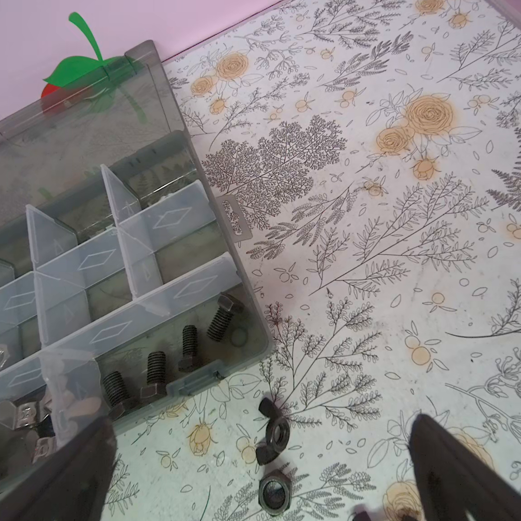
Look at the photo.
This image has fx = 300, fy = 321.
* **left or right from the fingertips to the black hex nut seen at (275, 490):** Right.
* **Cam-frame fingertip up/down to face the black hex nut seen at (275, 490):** Down.
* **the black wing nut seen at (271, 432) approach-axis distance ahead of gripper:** 7.1 cm.
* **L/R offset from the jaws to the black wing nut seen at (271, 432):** Right: 0.8 cm.
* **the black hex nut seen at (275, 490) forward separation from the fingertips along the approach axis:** 5.5 cm.
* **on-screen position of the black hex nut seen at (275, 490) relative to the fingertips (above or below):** Below.
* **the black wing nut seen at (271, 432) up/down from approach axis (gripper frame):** Down: 9.9 cm.
